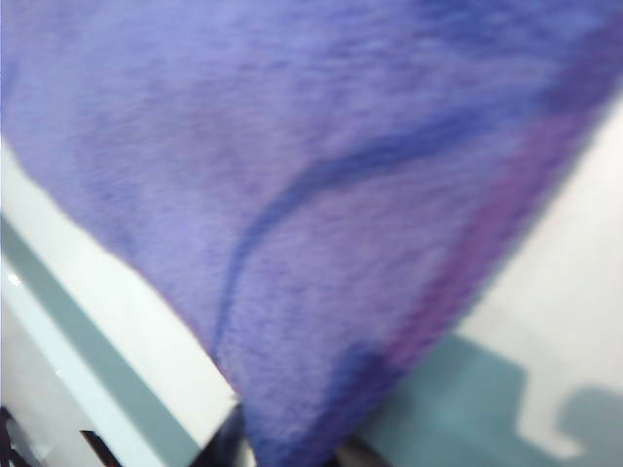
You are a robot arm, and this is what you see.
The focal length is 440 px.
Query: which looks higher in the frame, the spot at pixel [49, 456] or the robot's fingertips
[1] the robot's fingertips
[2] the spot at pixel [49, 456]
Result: 1
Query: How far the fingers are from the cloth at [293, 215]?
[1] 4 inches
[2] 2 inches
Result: 2
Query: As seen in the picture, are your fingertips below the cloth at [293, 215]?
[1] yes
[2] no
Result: 1
